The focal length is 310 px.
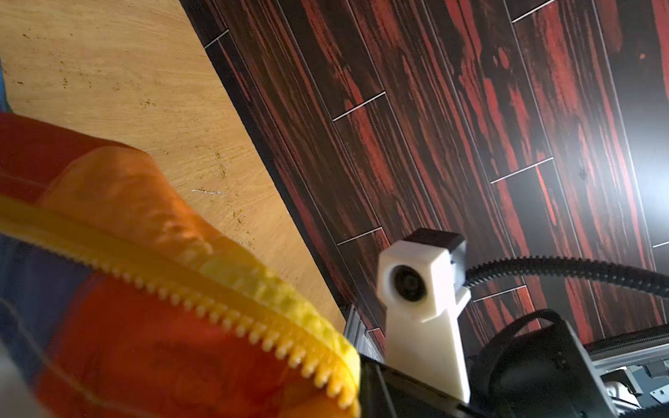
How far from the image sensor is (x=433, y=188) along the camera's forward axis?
596 millimetres

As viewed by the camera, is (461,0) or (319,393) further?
(461,0)

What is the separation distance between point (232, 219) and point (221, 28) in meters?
0.361

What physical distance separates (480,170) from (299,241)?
0.367m

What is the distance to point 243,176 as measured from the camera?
53.1cm

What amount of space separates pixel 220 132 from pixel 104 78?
173 millimetres

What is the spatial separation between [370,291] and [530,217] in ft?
1.174

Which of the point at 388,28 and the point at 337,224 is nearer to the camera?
the point at 388,28

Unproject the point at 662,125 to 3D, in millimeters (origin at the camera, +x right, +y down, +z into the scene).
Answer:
(534, -128, 479)

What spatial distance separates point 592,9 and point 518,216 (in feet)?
1.073

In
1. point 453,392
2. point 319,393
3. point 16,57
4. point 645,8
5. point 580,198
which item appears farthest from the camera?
point 580,198

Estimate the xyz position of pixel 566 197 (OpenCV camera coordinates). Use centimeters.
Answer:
(42.3, -2.0, 54.8)

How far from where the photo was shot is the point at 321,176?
64.5 cm

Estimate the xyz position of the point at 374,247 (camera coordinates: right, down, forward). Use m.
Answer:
(0.088, 0.078, 0.670)

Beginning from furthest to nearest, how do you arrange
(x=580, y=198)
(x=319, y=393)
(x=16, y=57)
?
(x=580, y=198), (x=16, y=57), (x=319, y=393)

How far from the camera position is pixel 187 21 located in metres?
0.544

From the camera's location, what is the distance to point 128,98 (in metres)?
0.383

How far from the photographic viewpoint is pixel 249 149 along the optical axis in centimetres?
57.8

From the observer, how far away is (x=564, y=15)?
0.464 metres

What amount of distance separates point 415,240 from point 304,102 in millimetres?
493

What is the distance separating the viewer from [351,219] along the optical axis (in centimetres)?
66.0

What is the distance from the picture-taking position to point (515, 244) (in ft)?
1.963

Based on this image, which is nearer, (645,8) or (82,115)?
(82,115)
